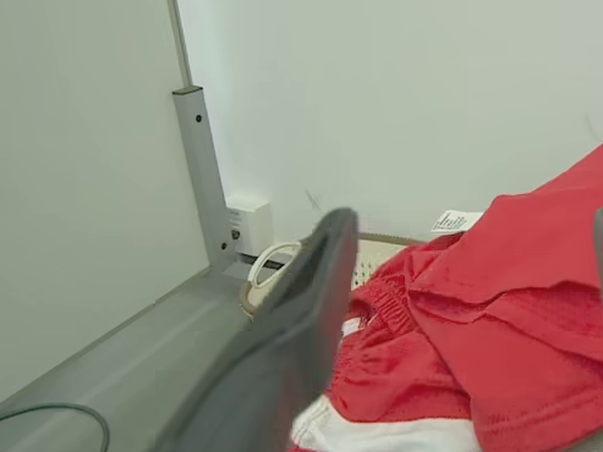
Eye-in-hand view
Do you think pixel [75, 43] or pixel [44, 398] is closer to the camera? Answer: pixel [75, 43]
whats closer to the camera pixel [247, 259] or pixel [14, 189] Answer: pixel [14, 189]
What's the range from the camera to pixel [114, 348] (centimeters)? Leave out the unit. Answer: 102.1
